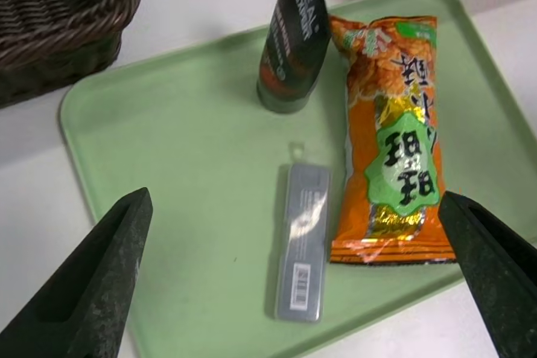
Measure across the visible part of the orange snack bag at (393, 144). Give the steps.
True size ≈ 19.7 cm
Endpoints: (393, 17), (393, 263)
Apparent size = 263 - 17 = 246 px
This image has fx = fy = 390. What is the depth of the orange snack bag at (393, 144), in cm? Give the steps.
Depth = focal length · true size / apparent size = 390 · 19.7 / 246 = 31.2 cm
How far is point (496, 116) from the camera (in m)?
0.364
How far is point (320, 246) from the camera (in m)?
0.302
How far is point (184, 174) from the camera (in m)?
0.319
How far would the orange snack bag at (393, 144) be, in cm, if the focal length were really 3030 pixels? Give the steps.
Depth = focal length · true size / apparent size = 3030 · 19.7 / 246 = 242.6 cm
